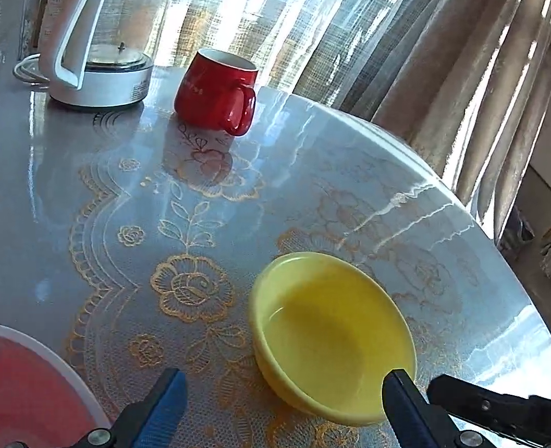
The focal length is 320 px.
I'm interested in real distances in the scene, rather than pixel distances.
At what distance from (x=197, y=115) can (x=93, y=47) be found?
0.520ft

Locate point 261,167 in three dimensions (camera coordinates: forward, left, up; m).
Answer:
(0.355, 0.016, 0.063)

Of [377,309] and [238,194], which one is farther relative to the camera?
[238,194]

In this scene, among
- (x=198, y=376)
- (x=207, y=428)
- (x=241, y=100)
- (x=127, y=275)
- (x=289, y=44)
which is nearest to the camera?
(x=207, y=428)

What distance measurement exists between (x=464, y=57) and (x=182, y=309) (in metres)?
1.051

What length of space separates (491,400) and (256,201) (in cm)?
25.1

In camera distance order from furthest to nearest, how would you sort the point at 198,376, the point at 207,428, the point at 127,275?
the point at 127,275 > the point at 198,376 > the point at 207,428

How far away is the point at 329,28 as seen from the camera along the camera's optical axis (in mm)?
816

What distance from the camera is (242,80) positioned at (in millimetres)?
335

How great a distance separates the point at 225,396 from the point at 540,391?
0.455 metres

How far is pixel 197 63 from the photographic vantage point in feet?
1.069

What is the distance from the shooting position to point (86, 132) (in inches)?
10.95

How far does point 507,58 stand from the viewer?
28.22 inches

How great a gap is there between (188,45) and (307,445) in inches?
35.41

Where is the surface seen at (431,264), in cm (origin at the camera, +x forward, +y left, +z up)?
(37.5, -20.0, -4.5)

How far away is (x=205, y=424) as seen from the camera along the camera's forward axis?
0.138 meters

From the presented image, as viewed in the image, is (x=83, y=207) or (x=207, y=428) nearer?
(x=207, y=428)

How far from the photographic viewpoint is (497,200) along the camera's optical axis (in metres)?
1.275

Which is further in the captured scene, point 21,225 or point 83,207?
point 83,207

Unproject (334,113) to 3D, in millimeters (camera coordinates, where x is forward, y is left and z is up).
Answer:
(694, -130, 256)

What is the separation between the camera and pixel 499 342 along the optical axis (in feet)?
1.065

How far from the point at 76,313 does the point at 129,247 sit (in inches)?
2.42

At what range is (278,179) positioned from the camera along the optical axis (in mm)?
353
